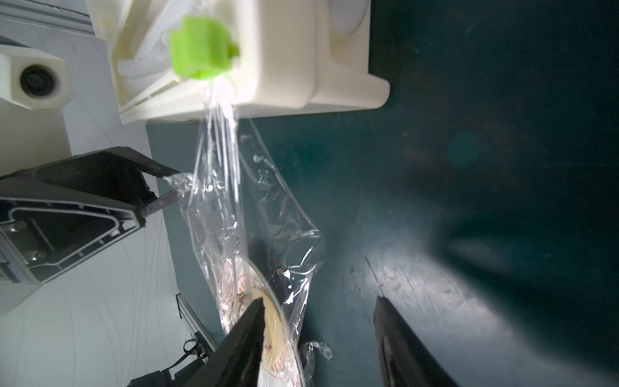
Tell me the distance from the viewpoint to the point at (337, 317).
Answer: 16.4 centimeters
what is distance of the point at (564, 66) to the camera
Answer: 7.1 centimeters
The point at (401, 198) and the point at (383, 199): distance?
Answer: 1.0 centimeters
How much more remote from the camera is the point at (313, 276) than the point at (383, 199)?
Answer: 5.3 centimeters
